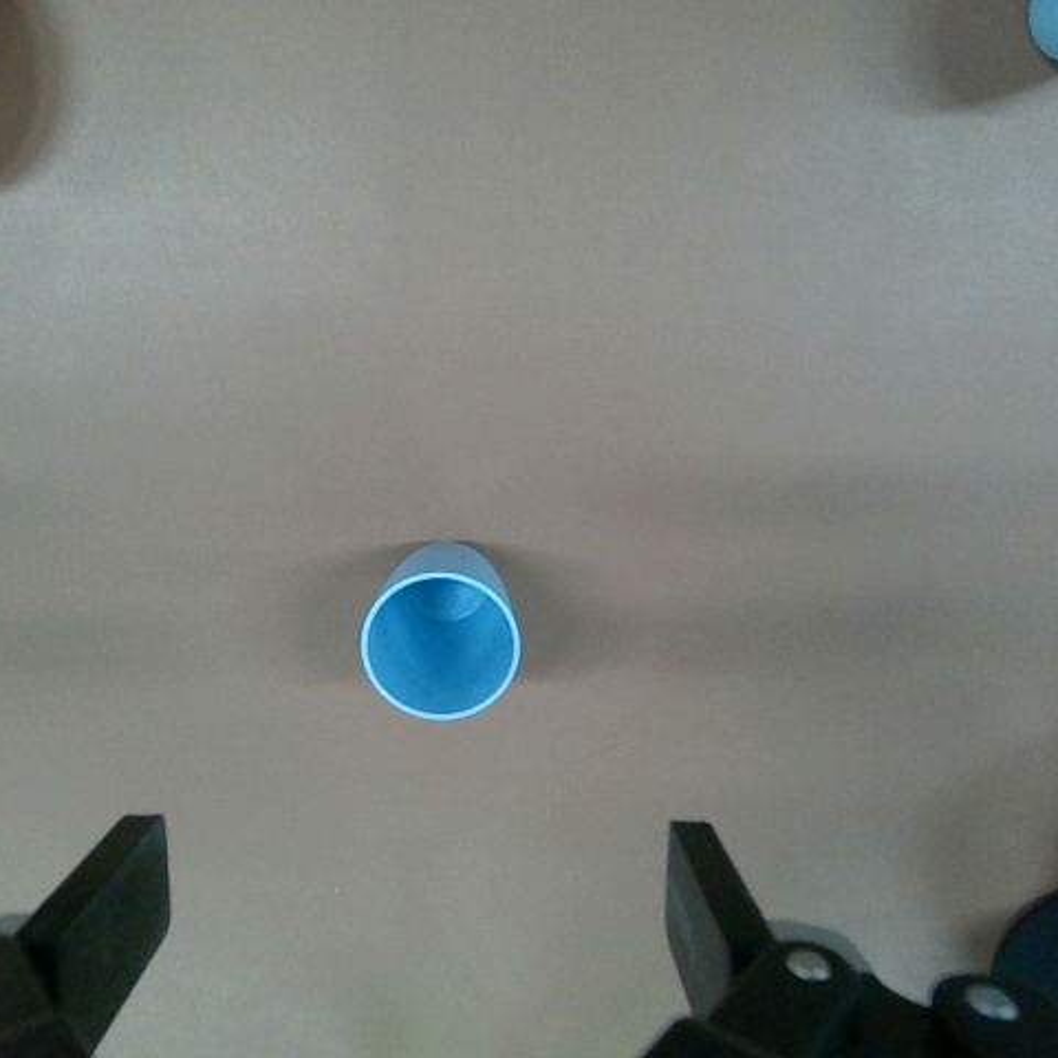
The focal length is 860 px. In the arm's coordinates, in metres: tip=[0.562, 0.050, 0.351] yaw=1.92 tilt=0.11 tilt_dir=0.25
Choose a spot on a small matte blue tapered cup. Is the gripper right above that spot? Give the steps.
Small matte blue tapered cup: pixel (439, 644)
Going straight down, the gripper lands at: (463, 500)
Gap right in the image ≈ -0.014 m
Gap up in the image ≈ -0.080 m
Image right, in the arm's axes = (cos(yaw), sin(yaw)) = (cos(1.92), sin(1.92)) = (-0.342, 0.940)
Image up, in the arm's axes = (-sin(yaw), cos(yaw)) = (-0.940, -0.342)
Move = gap right × image right + gap up × image up = -0.014 × (-0.342, 0.940) + (-0.080) × (-0.940, -0.342) = (0.080, 0.014) m
New position = tip + move = (0.562, 0.050) + (0.080, 0.014) = (0.642, 0.064) m
Length of the move = √(0.080² + 0.014²) = 0.081 m
Lined up (within 0.02 m)? 0.081 ≥ 0.02, so no
